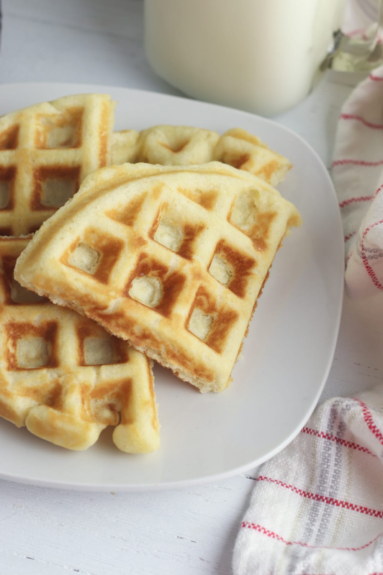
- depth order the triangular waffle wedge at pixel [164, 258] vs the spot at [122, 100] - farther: the spot at [122, 100]
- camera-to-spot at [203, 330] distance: 0.401 m
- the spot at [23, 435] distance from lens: 0.383 m
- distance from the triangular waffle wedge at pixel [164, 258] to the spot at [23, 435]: 0.088 m
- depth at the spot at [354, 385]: 0.430 m
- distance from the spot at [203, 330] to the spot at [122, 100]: 0.153 m
